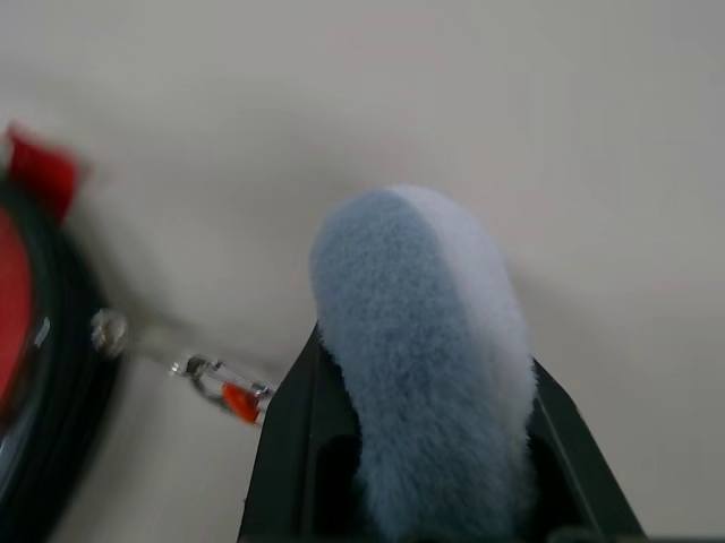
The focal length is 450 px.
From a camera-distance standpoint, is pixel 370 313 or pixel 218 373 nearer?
pixel 370 313

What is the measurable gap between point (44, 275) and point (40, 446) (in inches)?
1.81

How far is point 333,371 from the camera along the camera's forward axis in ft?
0.217

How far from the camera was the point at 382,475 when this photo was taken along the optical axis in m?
0.057

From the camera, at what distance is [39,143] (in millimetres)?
153

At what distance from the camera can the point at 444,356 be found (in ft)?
0.191

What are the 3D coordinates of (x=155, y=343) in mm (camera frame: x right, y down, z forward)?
(-56, 20, 123)

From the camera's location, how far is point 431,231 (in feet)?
0.218

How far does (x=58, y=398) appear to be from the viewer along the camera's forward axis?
0.365 feet

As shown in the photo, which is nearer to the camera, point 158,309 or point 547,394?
point 547,394

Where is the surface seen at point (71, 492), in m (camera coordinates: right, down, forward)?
(-0.072, 0.056, 0.112)

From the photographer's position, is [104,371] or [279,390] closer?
[279,390]

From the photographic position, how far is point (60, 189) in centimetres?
14.5

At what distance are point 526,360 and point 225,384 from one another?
8.0cm

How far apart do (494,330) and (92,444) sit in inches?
4.28

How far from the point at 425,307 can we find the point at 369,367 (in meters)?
0.011

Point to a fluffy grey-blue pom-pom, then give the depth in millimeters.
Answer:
(421,338), 59 millimeters

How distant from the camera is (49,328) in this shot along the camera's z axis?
0.378ft
